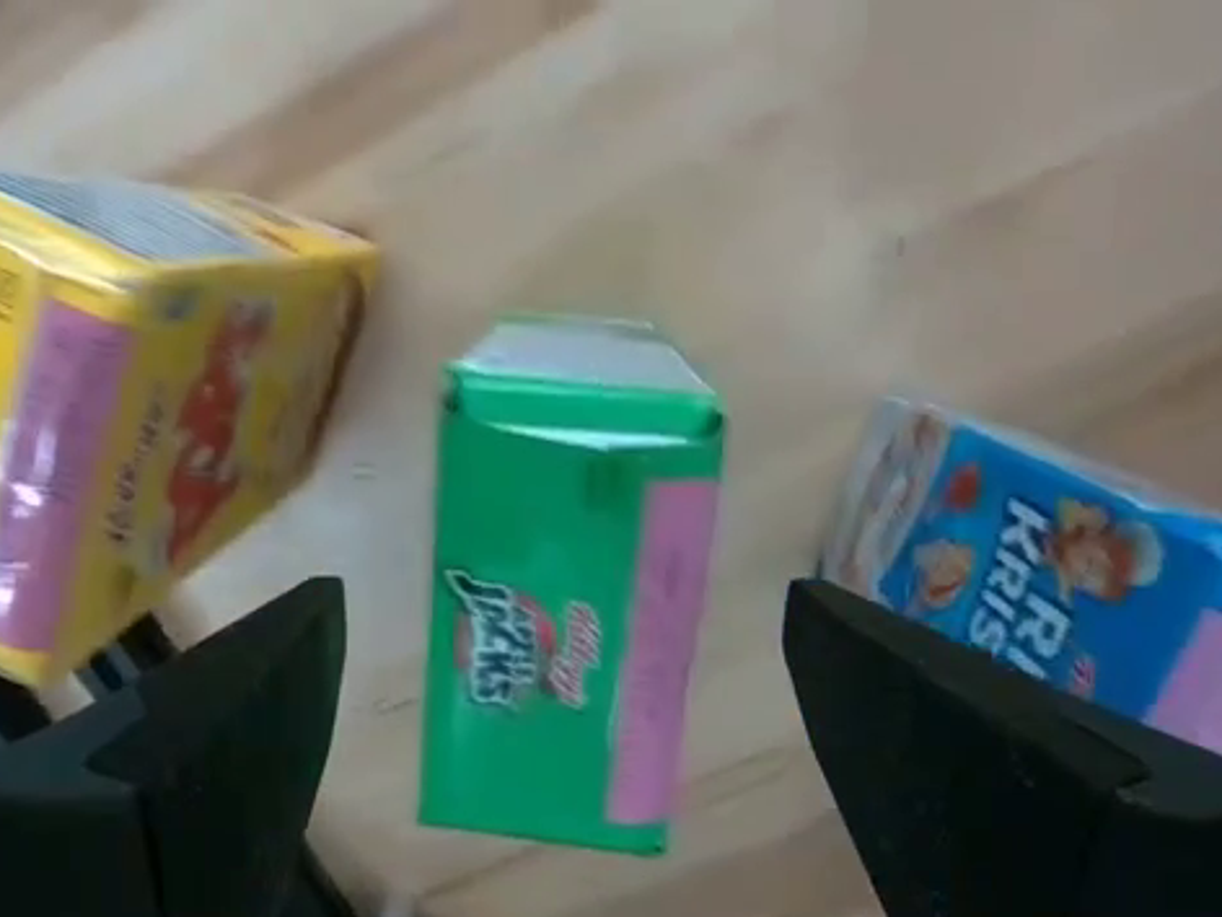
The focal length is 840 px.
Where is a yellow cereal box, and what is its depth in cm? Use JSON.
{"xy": [107, 322], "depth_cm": 11.7}
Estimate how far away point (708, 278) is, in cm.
22.2
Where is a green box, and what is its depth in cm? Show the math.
Position in the image: (583, 415)
Endpoints: (436, 565), (704, 596)
Apparent size = sqrt((704 - 436)^2 + (596 - 565)^2) = 270 px
Actual size ≈ 3.7 cm
Distance = focal length * actual size / apparent size = 840 * 3.7 / 270 = 11.5 cm
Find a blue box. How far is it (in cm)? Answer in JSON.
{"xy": [1130, 594], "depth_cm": 12.2}
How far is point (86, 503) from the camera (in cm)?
12.9
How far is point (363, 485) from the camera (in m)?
0.243
